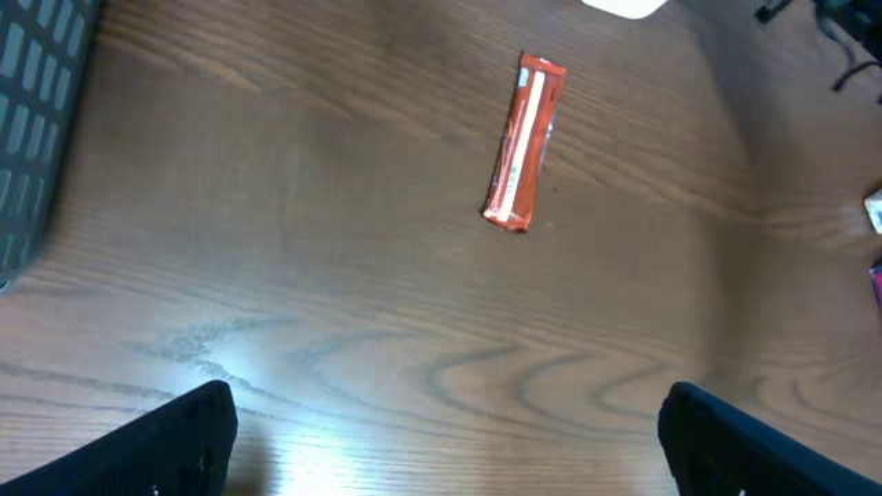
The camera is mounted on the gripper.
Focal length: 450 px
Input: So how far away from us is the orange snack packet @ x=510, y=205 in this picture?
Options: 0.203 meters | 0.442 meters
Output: 0.442 meters
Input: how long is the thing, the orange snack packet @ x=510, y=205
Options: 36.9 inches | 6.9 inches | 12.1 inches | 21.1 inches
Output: 6.9 inches
